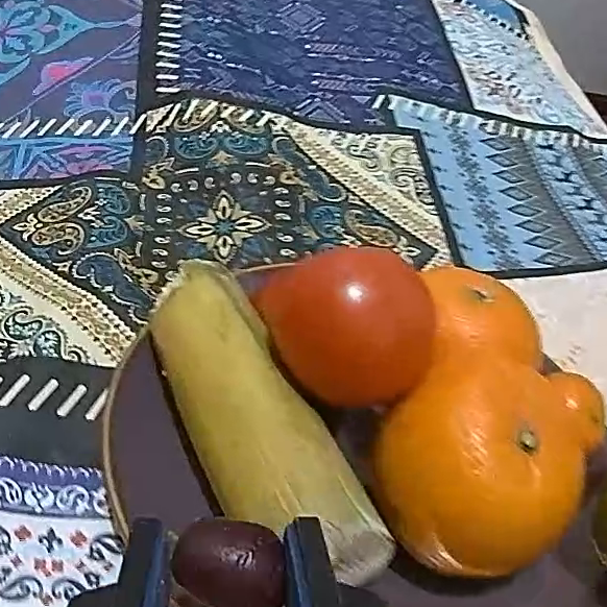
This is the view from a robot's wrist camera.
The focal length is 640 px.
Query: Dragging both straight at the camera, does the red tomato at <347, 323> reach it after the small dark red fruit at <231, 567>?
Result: yes
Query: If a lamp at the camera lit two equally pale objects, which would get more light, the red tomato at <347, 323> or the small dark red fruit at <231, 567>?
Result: the small dark red fruit
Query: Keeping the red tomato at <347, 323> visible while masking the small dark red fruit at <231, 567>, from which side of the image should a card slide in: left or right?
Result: left
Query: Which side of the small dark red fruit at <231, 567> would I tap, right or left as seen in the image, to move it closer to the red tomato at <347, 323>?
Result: left
